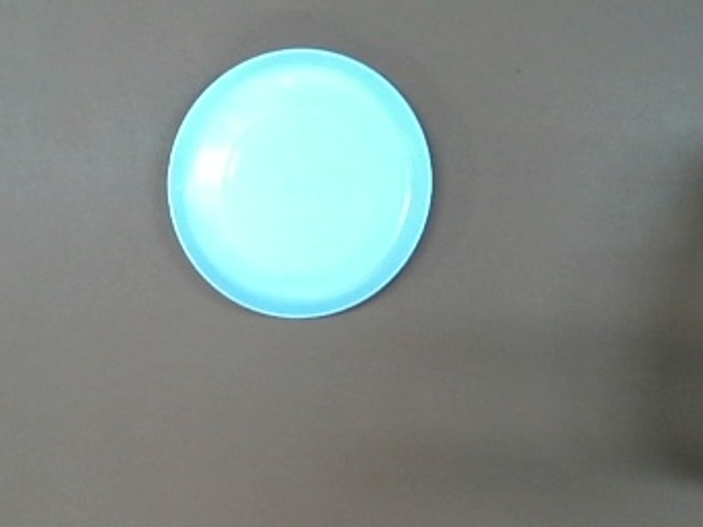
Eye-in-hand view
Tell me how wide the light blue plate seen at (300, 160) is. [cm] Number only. 18.5
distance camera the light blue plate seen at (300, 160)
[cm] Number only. 56.6
